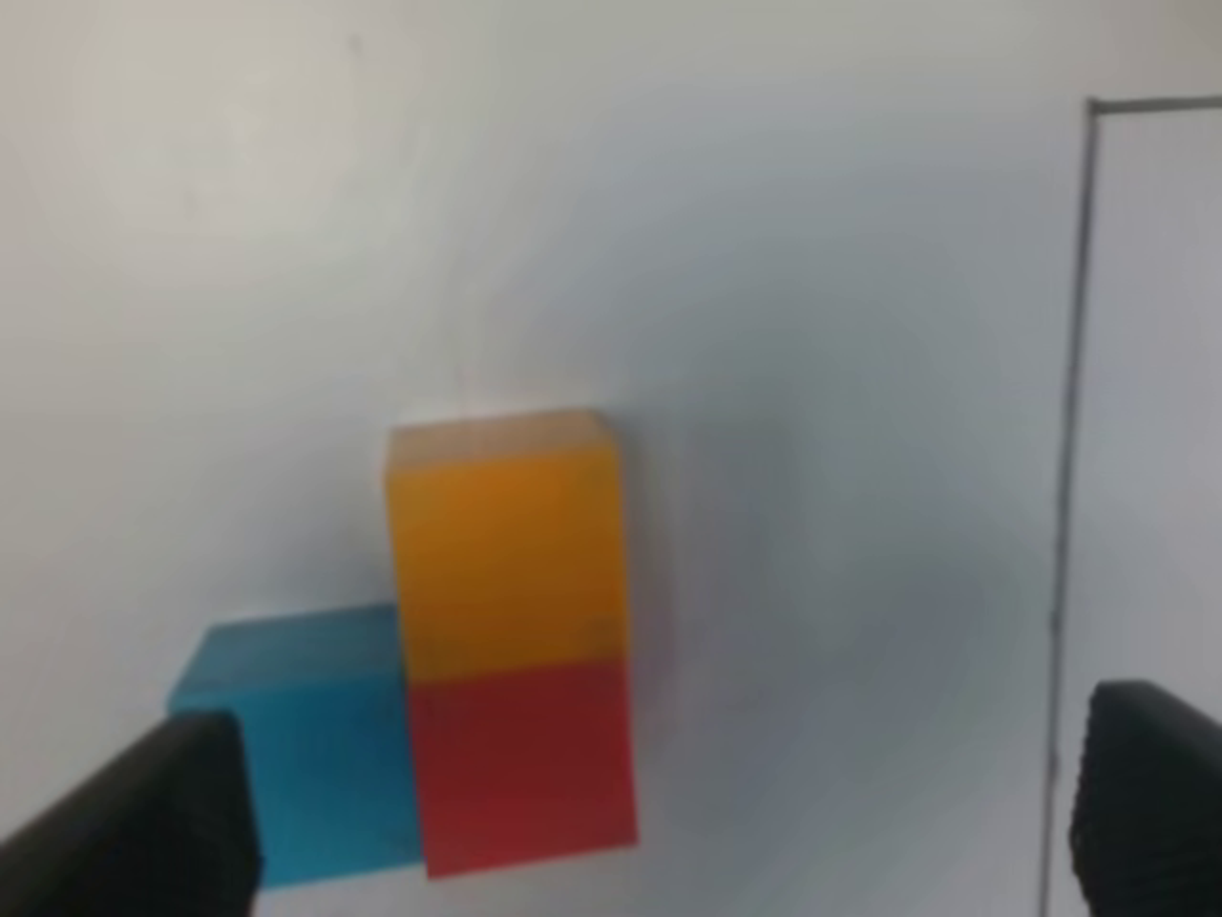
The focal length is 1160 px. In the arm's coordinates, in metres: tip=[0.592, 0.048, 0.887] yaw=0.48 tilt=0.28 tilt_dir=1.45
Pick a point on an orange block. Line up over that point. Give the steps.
Orange block: pixel (506, 516)
Where the gripper would land: (538, 553)
Gap right in the picture ≈ -0.005 m
Gap up in the picture ≈ 0.007 m
Picture right, in the arm's axes = (cos(yaw), sin(yaw)) = (cos(0.48), sin(0.48)) = (0.887, 0.462)
Picture up, in the arm's axes = (-sin(yaw), cos(yaw)) = (-0.462, 0.887)
Move = gap right × picture right + gap up × picture up = -0.005 × (0.887, 0.462) + 0.007 × (-0.462, 0.887) = (-0.008, 0.004) m
Goal = tip + move = (0.592, 0.048) + (-0.008, 0.004) = (0.584, 0.052) m
Length of the move = √((-0.008)² + 0.004²) = 0.009 m
Lined up already (within 0.02 m)? 0.009 < 0.02, so yes
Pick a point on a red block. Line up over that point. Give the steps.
Red block: pixel (524, 753)
Where the gripper would land: (538, 553)
Gap right in the picture ≈ -0.003 m
Gap up in the picture ≈ -0.036 m
Picture right, in the arm's axes = (cos(yaw), sin(yaw)) = (cos(0.48), sin(0.48)) = (0.887, 0.462)
Picture up, in the arm's axes = (-sin(yaw), cos(yaw)) = (-0.462, 0.887)
Move = gap right × picture right + gap up × picture up = -0.003 × (0.887, 0.462) + (-0.036) × (-0.462, 0.887) = (0.014, -0.033) m
Goal = tip + move = (0.592, 0.048) + (0.014, -0.033) = (0.606, 0.015) m
Length of the move = √(0.014² + (-0.033)²) = 0.036 m
Lined up already (within 0.02 m)? 0.036 ≥ 0.02, so no
